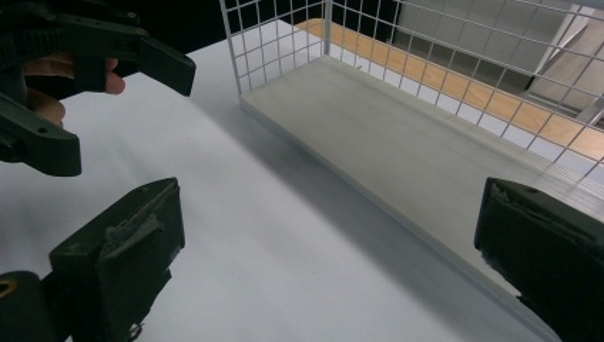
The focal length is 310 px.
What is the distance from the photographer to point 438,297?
0.23 meters

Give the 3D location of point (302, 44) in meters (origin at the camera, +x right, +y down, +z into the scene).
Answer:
(0.003, -0.204, 0.495)

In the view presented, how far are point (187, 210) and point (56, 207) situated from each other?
5.05 inches

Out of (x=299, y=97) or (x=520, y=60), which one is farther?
(x=520, y=60)

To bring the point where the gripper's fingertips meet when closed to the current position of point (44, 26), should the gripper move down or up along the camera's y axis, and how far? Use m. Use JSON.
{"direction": "up", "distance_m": 0.090}

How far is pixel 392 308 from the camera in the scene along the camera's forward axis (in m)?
0.22

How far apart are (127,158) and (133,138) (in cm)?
3.3

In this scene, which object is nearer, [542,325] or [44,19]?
[44,19]

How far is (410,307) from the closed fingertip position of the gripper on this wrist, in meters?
0.16

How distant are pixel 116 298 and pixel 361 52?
48.9 centimetres

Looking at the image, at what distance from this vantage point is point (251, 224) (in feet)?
0.90

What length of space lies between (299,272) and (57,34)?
220mm

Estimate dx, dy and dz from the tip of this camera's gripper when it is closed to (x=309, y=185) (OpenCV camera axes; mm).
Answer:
(0, 6, 191)

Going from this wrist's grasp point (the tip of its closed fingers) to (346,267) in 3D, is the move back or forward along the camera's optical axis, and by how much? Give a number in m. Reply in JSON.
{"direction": "forward", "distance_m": 0.133}

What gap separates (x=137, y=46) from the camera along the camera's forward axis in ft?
0.64

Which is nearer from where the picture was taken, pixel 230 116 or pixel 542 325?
pixel 542 325

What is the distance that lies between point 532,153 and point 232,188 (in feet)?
0.97

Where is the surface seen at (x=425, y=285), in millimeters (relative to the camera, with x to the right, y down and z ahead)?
(94, 86, 232)

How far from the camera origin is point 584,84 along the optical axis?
1.42m

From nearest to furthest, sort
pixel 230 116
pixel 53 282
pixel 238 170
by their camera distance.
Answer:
pixel 53 282 → pixel 238 170 → pixel 230 116

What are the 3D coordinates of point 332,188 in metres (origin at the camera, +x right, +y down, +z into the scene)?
(0.031, 0.016, 0.300)

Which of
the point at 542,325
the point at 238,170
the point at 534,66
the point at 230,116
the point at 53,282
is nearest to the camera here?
the point at 53,282

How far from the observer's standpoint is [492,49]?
1.50 meters

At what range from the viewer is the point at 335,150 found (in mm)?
316

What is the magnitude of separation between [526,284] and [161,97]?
432 millimetres

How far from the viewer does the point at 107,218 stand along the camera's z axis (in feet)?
0.21

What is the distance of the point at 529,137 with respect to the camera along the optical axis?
328 millimetres
